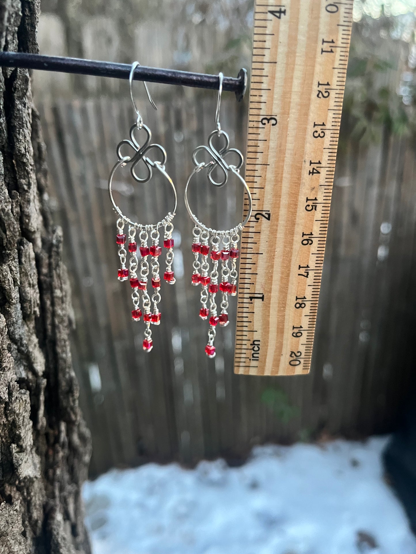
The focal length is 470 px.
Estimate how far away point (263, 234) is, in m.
0.132
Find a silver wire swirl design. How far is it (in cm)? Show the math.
Position in the image: (218, 157)
Edges: (211, 133), (225, 183)
Apparent span = sqrt((225 - 211)^2 + (183 - 133)^2) = 52 px
True span: about 1.4 cm
Depth = focal length * true span / apparent span = 470 * 1.4 / 52 = 12.7 cm
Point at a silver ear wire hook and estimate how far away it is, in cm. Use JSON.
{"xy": [132, 98], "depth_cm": 10.8}
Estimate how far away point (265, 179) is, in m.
0.126
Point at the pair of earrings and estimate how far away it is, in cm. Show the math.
Position in the image: (201, 232)
Edges: (137, 61), (208, 356)
Apparent span = sqrt((208 - 137)^2 + (356 - 61)^2) = 303 px
True span: about 8.7 cm
Depth = focal length * true span / apparent span = 470 * 8.7 / 303 = 13.5 cm
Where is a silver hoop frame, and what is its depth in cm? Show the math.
Position in the image: (208, 228)
Edges: (195, 168), (237, 232)
Apparent span = sqrt((237 - 195)^2 + (232 - 168)^2) = 77 px
True span: about 2.1 cm
Depth = focal length * true span / apparent span = 470 * 2.1 / 77 = 12.8 cm
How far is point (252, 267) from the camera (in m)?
0.134
